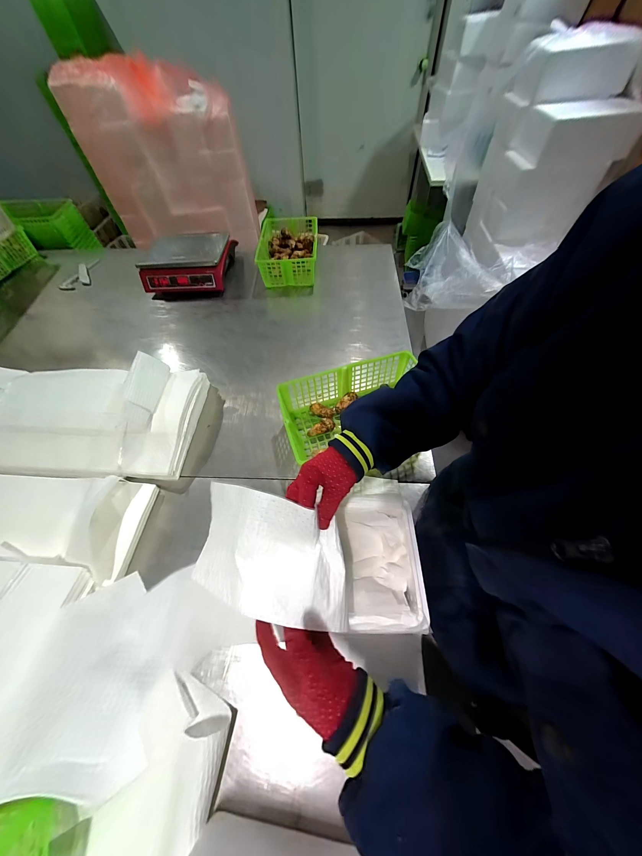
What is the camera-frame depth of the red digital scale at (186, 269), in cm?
101.6
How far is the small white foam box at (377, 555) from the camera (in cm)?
42.6
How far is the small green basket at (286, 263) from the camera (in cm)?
104.7
